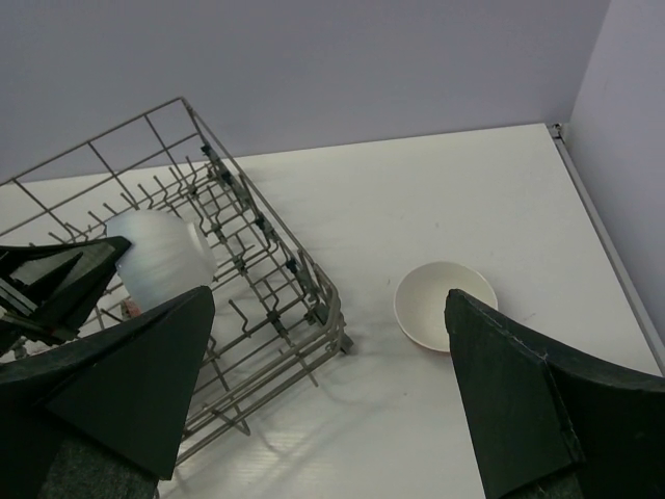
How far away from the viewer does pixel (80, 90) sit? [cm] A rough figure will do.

65 cm from the camera.

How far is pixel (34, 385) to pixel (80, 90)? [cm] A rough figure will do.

I'd say 74 cm.

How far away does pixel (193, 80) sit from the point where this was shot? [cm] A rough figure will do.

Maybe 64 cm.

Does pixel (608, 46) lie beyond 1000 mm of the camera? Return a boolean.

False

